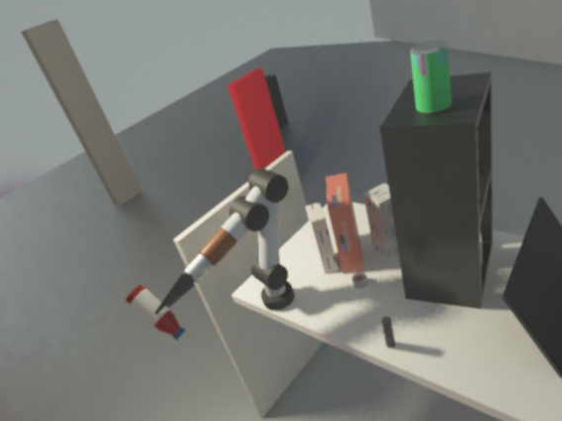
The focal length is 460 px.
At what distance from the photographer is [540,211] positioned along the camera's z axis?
100.6 cm

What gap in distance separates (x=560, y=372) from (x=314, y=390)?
112.6cm

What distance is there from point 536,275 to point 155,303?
2.628 ft

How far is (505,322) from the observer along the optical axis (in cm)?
100.6

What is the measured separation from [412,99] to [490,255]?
483 mm

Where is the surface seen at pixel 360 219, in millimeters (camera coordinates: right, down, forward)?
(255, 30, 1468)

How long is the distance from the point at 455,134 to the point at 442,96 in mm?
81

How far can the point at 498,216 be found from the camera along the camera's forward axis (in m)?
2.420

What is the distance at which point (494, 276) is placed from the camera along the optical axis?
112.5 cm

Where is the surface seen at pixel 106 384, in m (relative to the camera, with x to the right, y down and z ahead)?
(-0.814, 0.815, 2.142)

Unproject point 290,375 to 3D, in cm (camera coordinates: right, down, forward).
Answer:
(3.9, 67.9, 187.6)

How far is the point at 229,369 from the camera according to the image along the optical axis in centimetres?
202.6

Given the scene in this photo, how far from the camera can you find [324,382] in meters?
1.845

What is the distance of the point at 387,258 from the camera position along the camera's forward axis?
128.1cm

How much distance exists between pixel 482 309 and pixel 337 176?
501 mm

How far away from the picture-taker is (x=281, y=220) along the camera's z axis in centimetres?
165.9

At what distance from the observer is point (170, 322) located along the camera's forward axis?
1.013 meters

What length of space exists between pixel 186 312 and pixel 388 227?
151.4 centimetres
